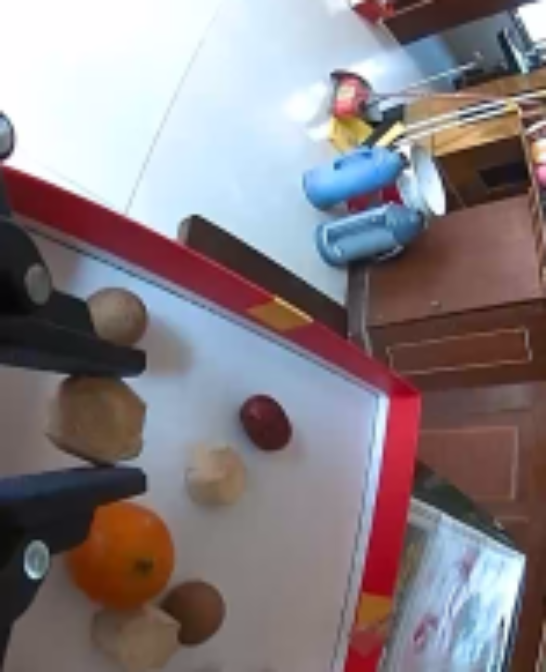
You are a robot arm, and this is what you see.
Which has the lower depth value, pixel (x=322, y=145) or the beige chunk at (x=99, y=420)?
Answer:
beige chunk at (x=99, y=420)
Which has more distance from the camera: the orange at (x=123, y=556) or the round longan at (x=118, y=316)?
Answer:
round longan
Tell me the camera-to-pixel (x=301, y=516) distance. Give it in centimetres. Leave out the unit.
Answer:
23.6
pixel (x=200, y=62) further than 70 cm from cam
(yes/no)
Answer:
Yes
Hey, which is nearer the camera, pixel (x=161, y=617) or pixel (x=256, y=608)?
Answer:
pixel (x=161, y=617)
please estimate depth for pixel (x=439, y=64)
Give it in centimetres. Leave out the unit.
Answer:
339.4
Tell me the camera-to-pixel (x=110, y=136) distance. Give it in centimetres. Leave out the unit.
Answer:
111.8
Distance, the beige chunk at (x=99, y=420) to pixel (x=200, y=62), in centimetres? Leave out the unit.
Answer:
159.5
